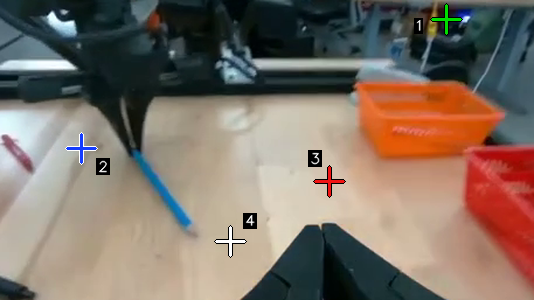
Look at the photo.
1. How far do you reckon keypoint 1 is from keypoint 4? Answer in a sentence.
The real-world distance between keypoint 1 and keypoint 4 is approximately 354.6 centimetres.
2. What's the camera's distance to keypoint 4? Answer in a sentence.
The estimated depth of keypoint 4 from the camera is 32.0 centimetres.
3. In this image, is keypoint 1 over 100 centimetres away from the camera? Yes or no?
Yes.
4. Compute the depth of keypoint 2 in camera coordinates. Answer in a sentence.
From the lens, keypoint 2 is about 44.8 centimetres away.
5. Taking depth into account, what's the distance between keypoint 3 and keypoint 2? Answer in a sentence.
A string stretched from keypoint 3 to keypoint 2 would measure 28.9 centimetres.
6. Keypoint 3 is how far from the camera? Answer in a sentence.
The scene depth at keypoint 3 is 40.3 centimetres.
